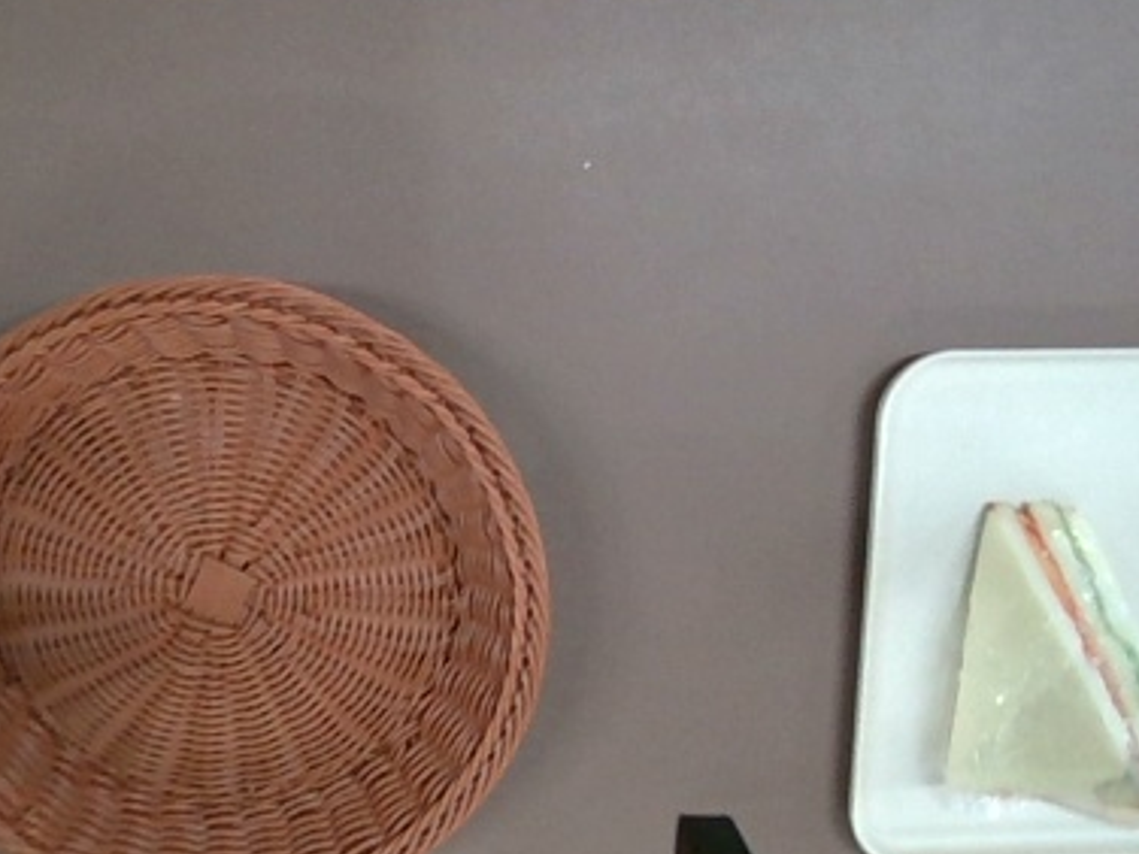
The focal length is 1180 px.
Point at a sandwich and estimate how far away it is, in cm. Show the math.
Pixel: (1070, 667)
Edge pixels: (1071, 811), (1101, 555)
Apparent size = √((1101 - 1071)² + (811 - 555)²) = 258 px
Actual size ≈ 12.5 cm
Distance from the camera = focal length · actual size / apparent size = 1180 · 12.5 / 258 = 57.2 cm
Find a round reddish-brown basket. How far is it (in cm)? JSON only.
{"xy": [207, 592], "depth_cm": 54.1}
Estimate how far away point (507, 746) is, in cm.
52.2
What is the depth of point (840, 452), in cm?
56.2
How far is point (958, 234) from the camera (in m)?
0.544
